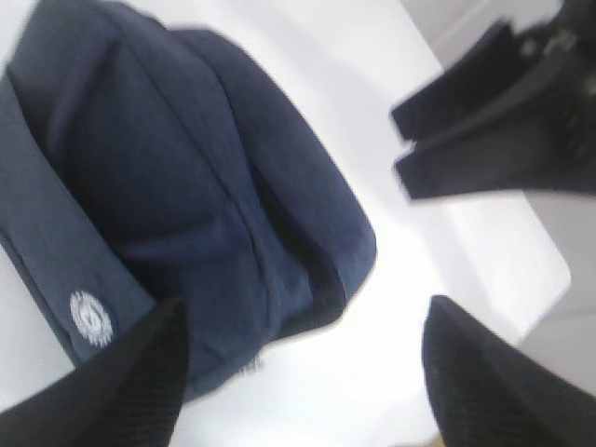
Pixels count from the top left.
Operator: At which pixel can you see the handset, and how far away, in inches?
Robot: Handset not found
Operator: Which object lies further away from the lens, the spot at [320, 23] or the spot at [6, 128]?
Robot: The spot at [320, 23]
Operator: What's the distance from my viewpoint to the round white logo at [91, 318]?
Robot: Approximately 10 inches
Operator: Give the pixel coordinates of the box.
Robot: No box in this image
